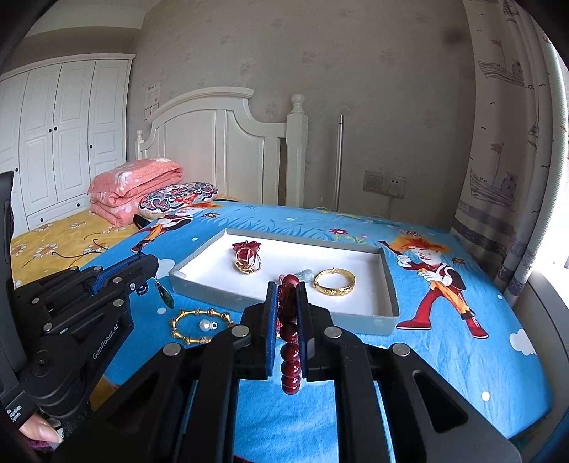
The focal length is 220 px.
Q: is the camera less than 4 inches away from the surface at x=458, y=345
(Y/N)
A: N.
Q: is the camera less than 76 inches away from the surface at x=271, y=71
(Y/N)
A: Y.
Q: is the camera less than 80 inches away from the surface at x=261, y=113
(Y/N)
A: Y.
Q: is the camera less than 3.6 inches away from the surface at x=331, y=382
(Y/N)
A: N.
